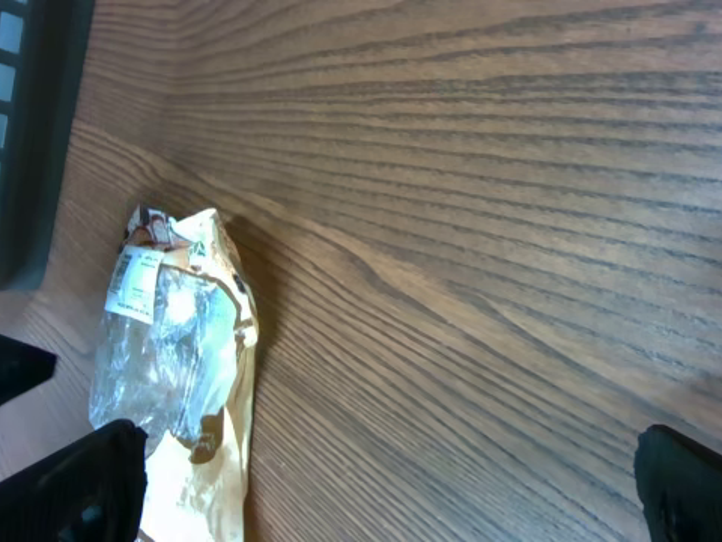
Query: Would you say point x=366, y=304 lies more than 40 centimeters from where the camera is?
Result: nope
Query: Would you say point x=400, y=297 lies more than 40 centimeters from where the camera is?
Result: nope
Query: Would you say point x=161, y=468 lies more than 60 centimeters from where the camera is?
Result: nope
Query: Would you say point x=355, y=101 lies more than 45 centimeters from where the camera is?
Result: nope
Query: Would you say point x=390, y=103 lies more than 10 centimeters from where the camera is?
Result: yep
